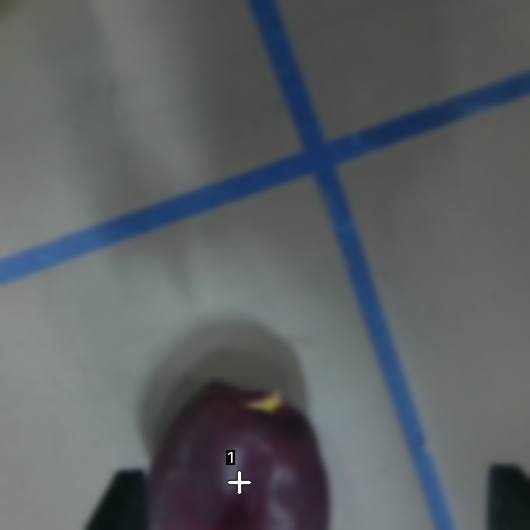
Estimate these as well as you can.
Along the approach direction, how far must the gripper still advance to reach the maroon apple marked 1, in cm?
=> 5.5cm
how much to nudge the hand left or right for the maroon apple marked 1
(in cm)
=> left by 2.5cm
